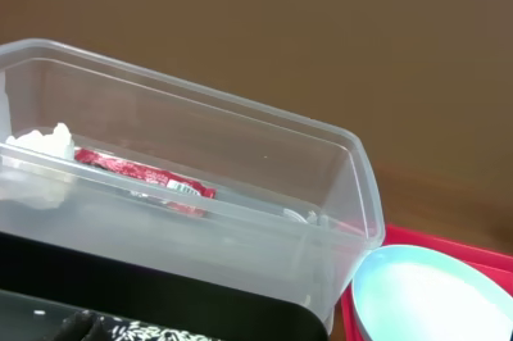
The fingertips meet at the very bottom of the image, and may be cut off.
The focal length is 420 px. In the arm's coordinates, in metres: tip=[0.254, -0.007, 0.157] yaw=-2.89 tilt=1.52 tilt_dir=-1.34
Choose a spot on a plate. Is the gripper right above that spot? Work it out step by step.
Plate: pixel (437, 327)
Where the gripper would land: below the picture
Error right in the picture ≈ 0.172 m
Error up in the picture ≈ 0.190 m
Picture right, in the arm's axes = (cos(yaw), sin(yaw)) = (cos(-2.89), sin(-2.89)) = (-0.969, -0.249)
Picture up, in the arm's axes = (-sin(yaw), cos(yaw)) = (0.249, -0.969)
Move = error right × picture right + error up × picture up = 0.172 × (-0.969, -0.249) + 0.190 × (0.249, -0.969) = (-0.119, -0.227) m
Goal = tip + move = (0.254, -0.007) + (-0.119, -0.227) = (0.135, -0.234) m
Distance to move = √((-0.119)² + (-0.227)²) = 0.256 m
Lined up (within 0.02 m)? 0.256 ≥ 0.02, so no
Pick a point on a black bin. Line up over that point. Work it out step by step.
Black bin: pixel (157, 286)
Where the gripper would land: below the picture
Error right in the picture ≈ -0.058 m
Error up in the picture ≈ 0.135 m
Picture right, in the arm's axes = (cos(yaw), sin(yaw)) = (cos(-2.89), sin(-2.89)) = (-0.969, -0.249)
Picture up, in the arm's axes = (-sin(yaw), cos(yaw)) = (0.249, -0.969)
Move = error right × picture right + error up × picture up = -0.058 × (-0.969, -0.249) + 0.135 × (0.249, -0.969) = (0.090, -0.116) m
Goal = tip + move = (0.254, -0.007) + (0.090, -0.116) = (0.344, -0.123) m
Distance to move = √(0.090² + (-0.116)²) = 0.147 m
Already lined up (within 0.02 m)? 0.147 ≥ 0.02, so no
